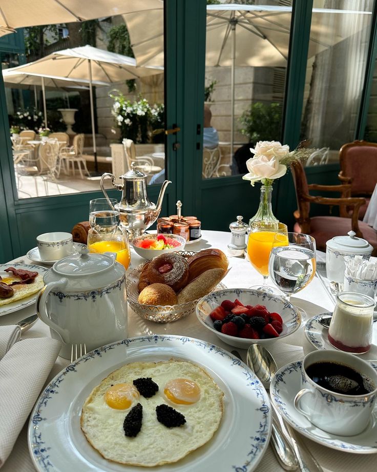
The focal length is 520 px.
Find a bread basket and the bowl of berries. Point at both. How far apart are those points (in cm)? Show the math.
Bread basket: pixel (158, 309), depth ~ 83.1 cm
Bowl of berries: pixel (247, 316), depth ~ 78.3 cm
Gap in the image plane ~ 13.8 cm
Depth gap = 83.1 - 78.3 = 4.8 cm
Straight-line distance = sqrt(gap in the image plane**2 + depth gap**2) = sqrt(13.8**2 + 4.8**2) = 14.6 cm
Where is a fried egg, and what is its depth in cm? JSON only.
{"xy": [152, 433], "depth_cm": 60.6}
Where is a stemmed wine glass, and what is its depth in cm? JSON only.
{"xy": [292, 262], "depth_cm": 86.9}
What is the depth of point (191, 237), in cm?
125.2
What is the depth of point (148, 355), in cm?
73.3
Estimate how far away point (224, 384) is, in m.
0.679
